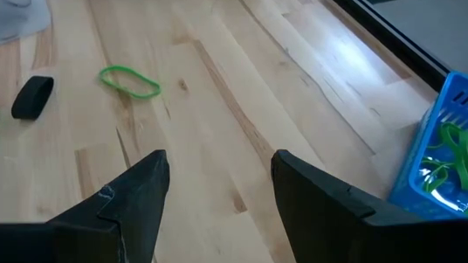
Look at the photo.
Tell me how much farther the gripper must advance to line up with the blue basket located at <454, 109>. Reply in plain English.
=> 0.171 m.
The blue basket located at <454, 109>, relative to the gripper: left side or right side? Reply in plain English.
=> I'm going with right.
